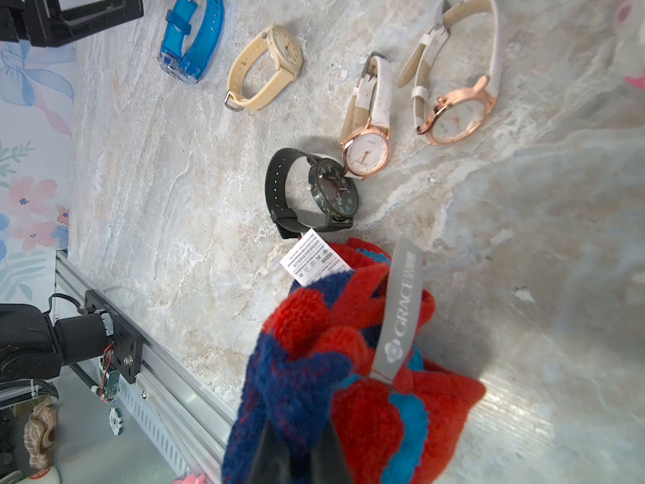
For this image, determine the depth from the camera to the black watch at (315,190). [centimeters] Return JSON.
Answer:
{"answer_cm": 17.3}
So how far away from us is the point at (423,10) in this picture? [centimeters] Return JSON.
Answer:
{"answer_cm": 17.7}
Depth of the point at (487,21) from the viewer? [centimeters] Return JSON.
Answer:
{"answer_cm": 15.9}
